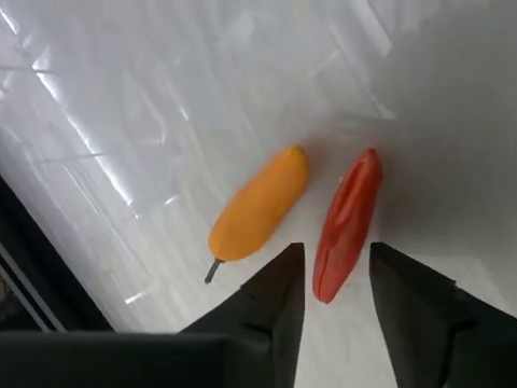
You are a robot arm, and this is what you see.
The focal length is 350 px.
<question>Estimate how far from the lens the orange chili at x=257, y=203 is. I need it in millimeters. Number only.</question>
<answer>114</answer>
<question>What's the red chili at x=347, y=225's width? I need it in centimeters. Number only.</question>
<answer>1.3</answer>
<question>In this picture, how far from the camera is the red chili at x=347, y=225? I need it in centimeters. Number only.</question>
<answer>10.2</answer>
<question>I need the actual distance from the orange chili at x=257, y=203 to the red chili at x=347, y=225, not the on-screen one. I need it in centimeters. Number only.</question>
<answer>3.1</answer>
